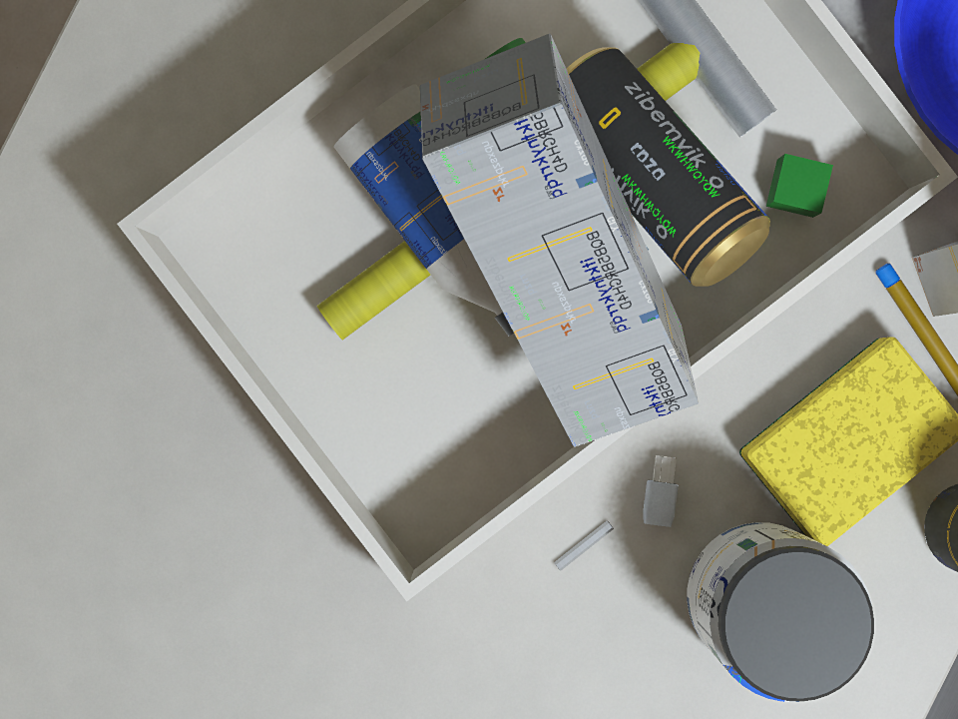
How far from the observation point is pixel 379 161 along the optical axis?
0.990 m

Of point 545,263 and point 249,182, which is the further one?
point 249,182

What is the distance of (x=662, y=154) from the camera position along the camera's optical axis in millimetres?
950

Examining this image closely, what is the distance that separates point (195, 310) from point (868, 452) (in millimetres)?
386

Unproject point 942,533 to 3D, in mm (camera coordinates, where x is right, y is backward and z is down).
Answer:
(260, -1022, 98)

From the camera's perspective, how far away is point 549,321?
3.029 feet

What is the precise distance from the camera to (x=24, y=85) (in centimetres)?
142.2

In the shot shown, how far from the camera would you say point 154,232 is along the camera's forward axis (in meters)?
1.048

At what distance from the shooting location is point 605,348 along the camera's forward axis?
3.069 ft

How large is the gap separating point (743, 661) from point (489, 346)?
0.808 ft

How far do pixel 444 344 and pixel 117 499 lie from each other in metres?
0.213

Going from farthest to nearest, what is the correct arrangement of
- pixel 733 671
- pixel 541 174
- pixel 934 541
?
pixel 934 541 → pixel 733 671 → pixel 541 174

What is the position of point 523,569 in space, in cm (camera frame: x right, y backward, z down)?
(2.6, -106.9, 12.3)

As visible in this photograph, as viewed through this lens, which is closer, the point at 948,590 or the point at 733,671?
the point at 733,671

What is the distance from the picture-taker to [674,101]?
1.069m

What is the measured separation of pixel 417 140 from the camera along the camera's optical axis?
98.9 centimetres

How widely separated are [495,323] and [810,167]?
202 millimetres
